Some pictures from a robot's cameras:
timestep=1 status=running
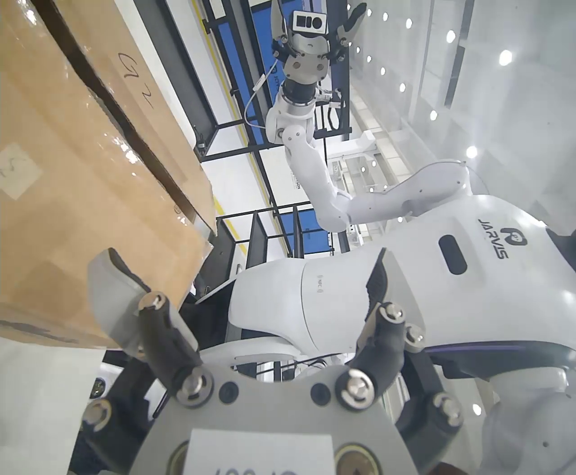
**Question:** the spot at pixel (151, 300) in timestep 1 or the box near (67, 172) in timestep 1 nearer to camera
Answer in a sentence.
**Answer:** Comparing how far the spot at pixel (151, 300) in timestep 1 and the box near (67, 172) in timestep 1 are from the camera, the nearer is the spot at pixel (151, 300) in timestep 1.

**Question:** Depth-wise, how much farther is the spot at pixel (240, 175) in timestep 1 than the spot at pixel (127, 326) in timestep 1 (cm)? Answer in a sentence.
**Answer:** From the camera, the spot at pixel (240, 175) in timestep 1 is more distant than the spot at pixel (127, 326) in timestep 1 by 260.1cm.

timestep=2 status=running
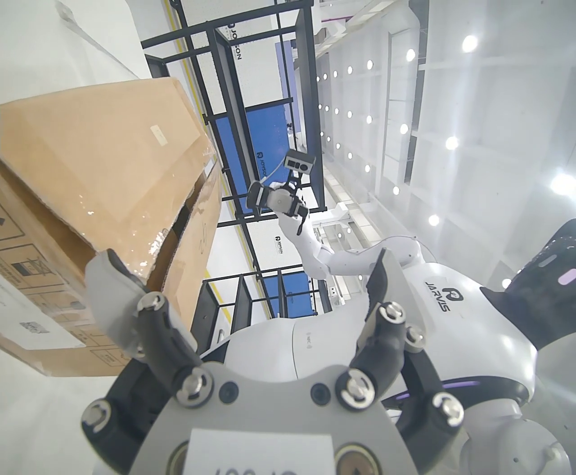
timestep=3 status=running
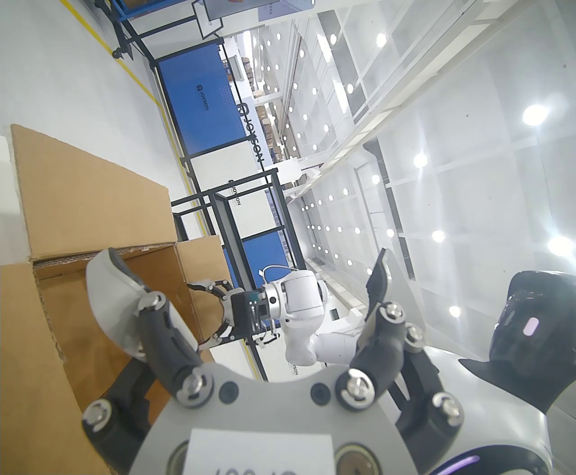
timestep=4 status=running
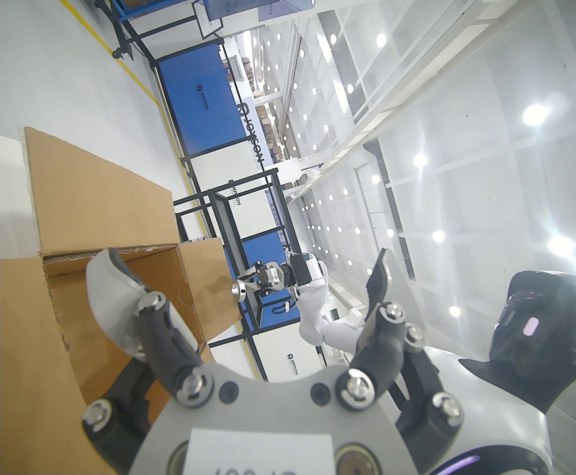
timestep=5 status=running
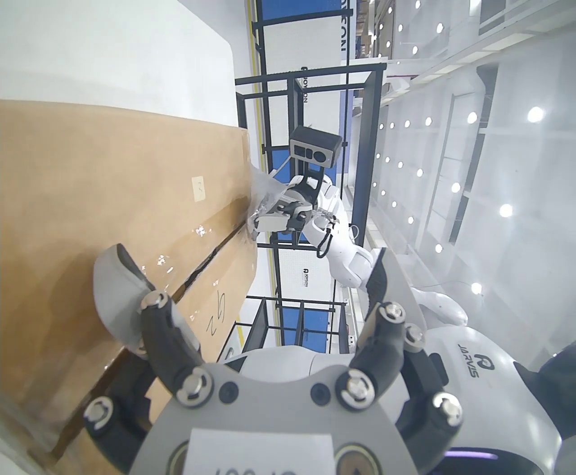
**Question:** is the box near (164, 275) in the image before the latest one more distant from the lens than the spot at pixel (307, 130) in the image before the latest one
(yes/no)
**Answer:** No

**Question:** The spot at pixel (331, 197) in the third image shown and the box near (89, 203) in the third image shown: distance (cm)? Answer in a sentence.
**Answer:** A straight line from the spot at pixel (331, 197) in the third image shown to the box near (89, 203) in the third image shown would be 700.9cm long.

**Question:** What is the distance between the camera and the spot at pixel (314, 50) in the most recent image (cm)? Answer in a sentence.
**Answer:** The camera is separated from the spot at pixel (314, 50) in the most recent image by 242.7cm.

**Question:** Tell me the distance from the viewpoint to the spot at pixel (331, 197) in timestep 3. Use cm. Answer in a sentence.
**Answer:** The range from the camera to the spot at pixel (331, 197) in timestep 3 is 681.9cm.

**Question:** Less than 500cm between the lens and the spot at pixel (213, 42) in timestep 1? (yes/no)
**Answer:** Yes

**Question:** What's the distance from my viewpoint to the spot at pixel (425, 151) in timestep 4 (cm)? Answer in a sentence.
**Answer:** The image puts the spot at pixel (425, 151) in timestep 4 at a depth of 456.2cm.

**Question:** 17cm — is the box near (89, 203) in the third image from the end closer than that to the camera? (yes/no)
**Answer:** No

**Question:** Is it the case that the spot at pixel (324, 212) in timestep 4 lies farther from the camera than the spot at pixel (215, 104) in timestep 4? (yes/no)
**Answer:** Yes

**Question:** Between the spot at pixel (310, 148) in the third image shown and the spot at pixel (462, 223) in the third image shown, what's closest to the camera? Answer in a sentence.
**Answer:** Of the spot at pixel (310, 148) in the third image shown and the spot at pixel (462, 223) in the third image shown, nearest the camera position is the spot at pixel (462, 223) in the third image shown.

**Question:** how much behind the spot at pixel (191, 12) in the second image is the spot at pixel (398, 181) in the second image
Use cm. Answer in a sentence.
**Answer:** The difference in camera distance, the spot at pixel (398, 181) in the second image minus the spot at pixel (191, 12) in the second image, is 323.1cm.

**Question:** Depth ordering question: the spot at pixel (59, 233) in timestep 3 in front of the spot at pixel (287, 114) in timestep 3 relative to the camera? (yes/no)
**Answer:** Yes

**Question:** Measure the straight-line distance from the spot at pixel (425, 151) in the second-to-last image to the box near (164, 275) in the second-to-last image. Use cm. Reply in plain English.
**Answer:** Straight-line distance, the spot at pixel (425, 151) in the second-to-last image to the box near (164, 275) in the second-to-last image: 577.6cm.

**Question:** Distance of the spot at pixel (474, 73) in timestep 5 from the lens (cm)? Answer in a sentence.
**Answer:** The distance from the camera to the spot at pixel (474, 73) in timestep 5 is 365.5cm.

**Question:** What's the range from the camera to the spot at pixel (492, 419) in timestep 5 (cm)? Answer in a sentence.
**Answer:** Seen from the camera, the spot at pixel (492, 419) in timestep 5 lies at a depth of 29.4cm.

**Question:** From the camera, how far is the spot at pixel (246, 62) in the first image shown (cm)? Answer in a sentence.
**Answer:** The camera is separated from the spot at pixel (246, 62) in the first image shown by 71.1cm.

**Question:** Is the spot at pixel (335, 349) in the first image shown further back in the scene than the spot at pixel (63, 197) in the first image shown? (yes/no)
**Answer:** Yes

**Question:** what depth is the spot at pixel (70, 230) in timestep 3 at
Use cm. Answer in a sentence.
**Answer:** The distance between the lens and the spot at pixel (70, 230) in timestep 3 is 20.5cm.

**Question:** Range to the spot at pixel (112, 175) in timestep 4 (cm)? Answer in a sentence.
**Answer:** Relative to the camera, the spot at pixel (112, 175) in timestep 4 sits at a depth of 28.1cm.

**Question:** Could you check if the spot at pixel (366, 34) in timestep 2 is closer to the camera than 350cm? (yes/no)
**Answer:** No

